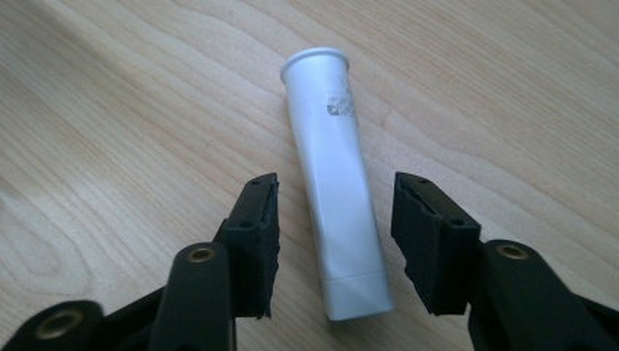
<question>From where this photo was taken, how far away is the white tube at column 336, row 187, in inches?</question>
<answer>3.9 inches or so.</answer>
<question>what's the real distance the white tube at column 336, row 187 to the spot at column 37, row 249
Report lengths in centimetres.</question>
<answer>That's roughly 10.8 centimetres.</answer>
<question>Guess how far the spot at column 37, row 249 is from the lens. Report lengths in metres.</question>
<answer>The depth is 0.111 metres.</answer>
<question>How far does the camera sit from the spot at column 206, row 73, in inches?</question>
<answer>5.3 inches.</answer>
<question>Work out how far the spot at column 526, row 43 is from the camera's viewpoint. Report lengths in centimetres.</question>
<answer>About 14.7 centimetres.</answer>
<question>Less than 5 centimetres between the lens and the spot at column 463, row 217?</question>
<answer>nope</answer>
